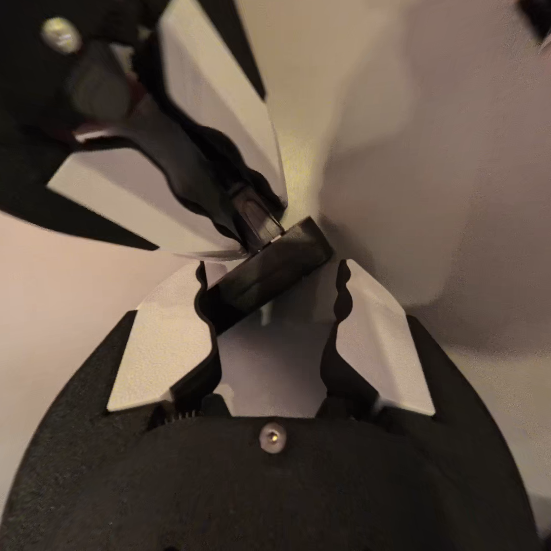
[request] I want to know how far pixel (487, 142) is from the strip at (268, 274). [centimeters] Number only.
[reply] 14.8
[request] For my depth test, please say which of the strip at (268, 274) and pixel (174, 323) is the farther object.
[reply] strip at (268, 274)
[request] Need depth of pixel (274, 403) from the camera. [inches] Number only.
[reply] 6.9
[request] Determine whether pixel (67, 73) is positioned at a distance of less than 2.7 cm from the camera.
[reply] No
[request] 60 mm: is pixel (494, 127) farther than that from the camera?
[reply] Yes
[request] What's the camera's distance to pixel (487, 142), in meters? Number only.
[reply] 0.134
